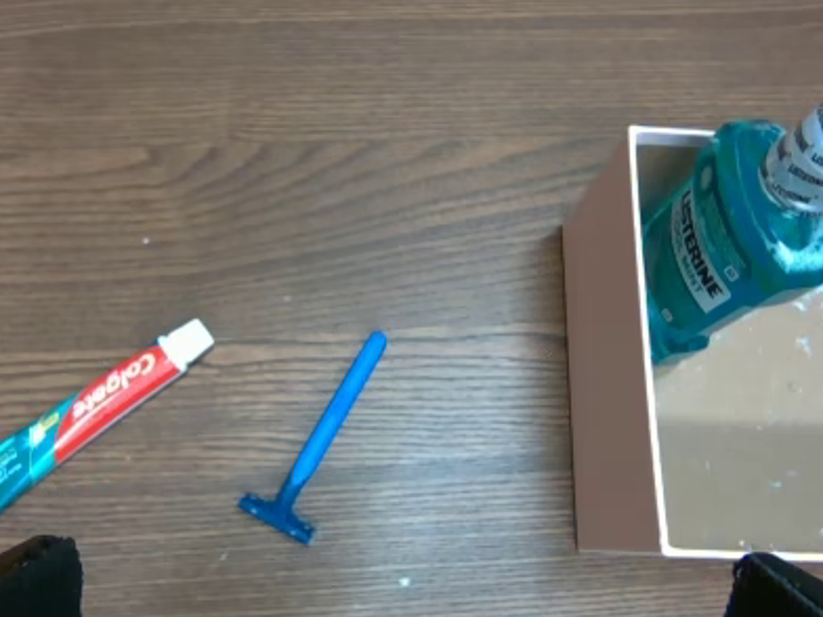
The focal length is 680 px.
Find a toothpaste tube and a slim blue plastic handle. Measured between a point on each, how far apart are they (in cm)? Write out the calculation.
Toothpaste tube: pixel (1, 477), depth ~ 33.4 cm
Slim blue plastic handle: pixel (368, 357), depth ~ 36.3 cm
Offset in the image plane ~ 19.0 cm
Depth offset = 36.3 - 33.4 = 2.9 cm
Straight-line distance = sqrt(offset in the image plane**2 + depth offset**2) = sqrt(19.0**2 + 2.9**2) = 19.2 cm
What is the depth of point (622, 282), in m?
0.304
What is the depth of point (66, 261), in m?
0.378
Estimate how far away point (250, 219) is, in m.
0.393
